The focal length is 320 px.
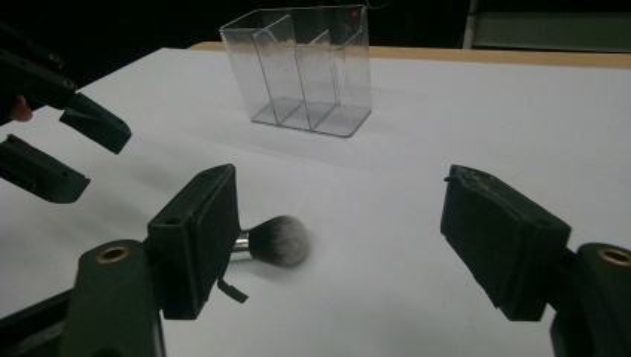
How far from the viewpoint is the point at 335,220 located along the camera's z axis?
23.2 centimetres

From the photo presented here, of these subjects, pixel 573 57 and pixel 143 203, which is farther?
pixel 573 57

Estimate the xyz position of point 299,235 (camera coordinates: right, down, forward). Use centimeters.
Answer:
(-0.9, 3.6, 20.0)

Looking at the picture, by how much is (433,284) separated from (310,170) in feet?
0.453

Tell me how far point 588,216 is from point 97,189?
15.54 inches

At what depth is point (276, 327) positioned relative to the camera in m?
0.179

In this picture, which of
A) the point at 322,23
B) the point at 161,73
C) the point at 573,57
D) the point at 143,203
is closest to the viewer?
the point at 143,203

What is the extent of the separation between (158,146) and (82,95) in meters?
0.153

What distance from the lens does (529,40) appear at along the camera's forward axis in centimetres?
136.3

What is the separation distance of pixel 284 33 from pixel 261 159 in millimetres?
126

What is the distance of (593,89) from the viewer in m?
0.302

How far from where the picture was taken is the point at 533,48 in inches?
53.95

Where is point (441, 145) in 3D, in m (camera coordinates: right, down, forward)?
(0.109, -0.029, 0.278)

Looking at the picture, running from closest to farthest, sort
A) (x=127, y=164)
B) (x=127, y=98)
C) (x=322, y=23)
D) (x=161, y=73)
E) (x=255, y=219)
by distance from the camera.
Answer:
1. (x=255, y=219)
2. (x=322, y=23)
3. (x=127, y=164)
4. (x=127, y=98)
5. (x=161, y=73)

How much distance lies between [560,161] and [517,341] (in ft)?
0.496

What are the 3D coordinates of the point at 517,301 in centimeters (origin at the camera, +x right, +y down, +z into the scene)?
(4.6, 2.8, 7.2)

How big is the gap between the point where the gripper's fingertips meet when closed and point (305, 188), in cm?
15.2

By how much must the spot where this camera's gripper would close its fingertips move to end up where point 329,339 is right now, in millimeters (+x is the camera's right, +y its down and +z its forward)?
(-1, 78, 57)

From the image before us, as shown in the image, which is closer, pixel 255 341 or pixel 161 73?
pixel 255 341

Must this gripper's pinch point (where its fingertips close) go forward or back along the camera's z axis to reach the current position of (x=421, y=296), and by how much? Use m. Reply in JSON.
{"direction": "forward", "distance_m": 0.066}

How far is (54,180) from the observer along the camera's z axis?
16.4 centimetres

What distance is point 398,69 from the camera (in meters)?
0.406

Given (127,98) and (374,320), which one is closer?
(374,320)

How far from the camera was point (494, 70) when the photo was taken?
14.26 inches

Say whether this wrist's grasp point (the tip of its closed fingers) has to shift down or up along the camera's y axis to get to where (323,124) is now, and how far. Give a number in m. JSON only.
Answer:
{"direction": "up", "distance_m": 0.058}

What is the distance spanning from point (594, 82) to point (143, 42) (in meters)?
1.070

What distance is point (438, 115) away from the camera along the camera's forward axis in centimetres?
31.2
